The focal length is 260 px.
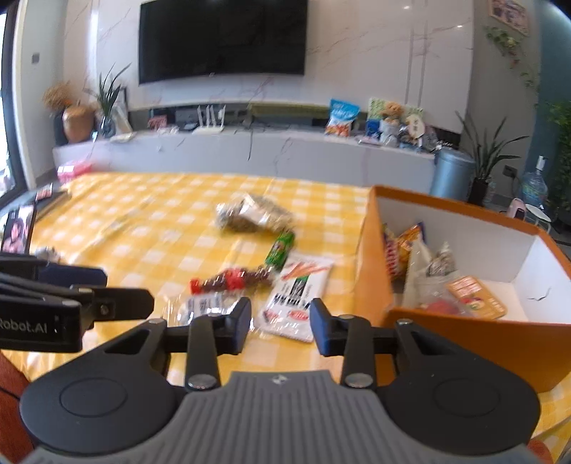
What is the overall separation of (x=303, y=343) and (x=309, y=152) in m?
1.436

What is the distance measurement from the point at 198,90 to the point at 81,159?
3.841 ft

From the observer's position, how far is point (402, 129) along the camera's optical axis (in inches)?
58.51

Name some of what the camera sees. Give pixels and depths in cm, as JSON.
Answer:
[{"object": "white packet", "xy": [298, 296], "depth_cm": 29.4}, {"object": "wall-mounted television", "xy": [221, 39], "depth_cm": 131.7}, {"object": "long marble media console", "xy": [249, 150], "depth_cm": 157.1}]

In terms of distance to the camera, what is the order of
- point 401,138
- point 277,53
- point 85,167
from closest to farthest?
1. point 277,53
2. point 401,138
3. point 85,167

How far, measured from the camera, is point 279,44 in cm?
131.0

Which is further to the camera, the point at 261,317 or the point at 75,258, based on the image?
the point at 75,258

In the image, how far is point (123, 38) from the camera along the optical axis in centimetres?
135.3

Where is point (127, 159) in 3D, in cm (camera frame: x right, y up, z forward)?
(-113.0, 60.5, 168.4)

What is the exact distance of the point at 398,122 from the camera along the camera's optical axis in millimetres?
1466

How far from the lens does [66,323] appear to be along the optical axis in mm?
75

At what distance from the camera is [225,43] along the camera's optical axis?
133.6 cm

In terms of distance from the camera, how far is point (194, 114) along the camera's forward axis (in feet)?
5.637

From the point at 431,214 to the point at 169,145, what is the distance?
171.1cm

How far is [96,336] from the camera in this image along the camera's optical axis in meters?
0.230

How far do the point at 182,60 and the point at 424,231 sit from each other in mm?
1828

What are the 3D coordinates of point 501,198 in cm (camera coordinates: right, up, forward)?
(185.3, 35.2, 166.1)

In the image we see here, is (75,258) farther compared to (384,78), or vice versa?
(384,78)
